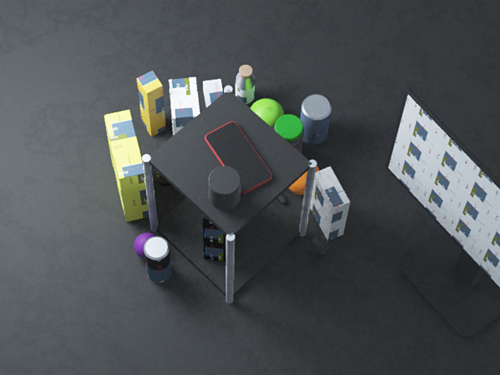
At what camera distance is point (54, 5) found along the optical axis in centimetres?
297.6

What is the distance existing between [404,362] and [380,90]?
2.162 ft

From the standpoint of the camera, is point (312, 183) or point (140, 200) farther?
point (140, 200)

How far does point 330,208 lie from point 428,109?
365 millimetres

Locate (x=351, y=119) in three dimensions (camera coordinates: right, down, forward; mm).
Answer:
(232, -157, 2856)

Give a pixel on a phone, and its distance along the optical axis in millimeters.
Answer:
[238,155], 2422 millimeters

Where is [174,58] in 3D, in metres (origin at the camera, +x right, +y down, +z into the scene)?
(-0.177, -0.304, 2.917)

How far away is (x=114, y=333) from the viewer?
261.5 centimetres

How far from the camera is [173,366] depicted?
2587 mm

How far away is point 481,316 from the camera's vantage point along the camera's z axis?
2640 millimetres

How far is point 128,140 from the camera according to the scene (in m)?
2.578

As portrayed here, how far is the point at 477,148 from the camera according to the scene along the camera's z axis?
282.9 centimetres

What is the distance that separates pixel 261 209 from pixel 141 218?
437 millimetres

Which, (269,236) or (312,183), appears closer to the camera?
(312,183)

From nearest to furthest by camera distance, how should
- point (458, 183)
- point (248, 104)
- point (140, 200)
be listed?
1. point (458, 183)
2. point (140, 200)
3. point (248, 104)

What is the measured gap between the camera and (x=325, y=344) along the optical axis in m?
2.615

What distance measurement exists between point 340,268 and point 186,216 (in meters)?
0.354

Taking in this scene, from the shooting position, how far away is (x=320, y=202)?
2.651 metres

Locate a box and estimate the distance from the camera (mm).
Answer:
(151,103), 2697 mm
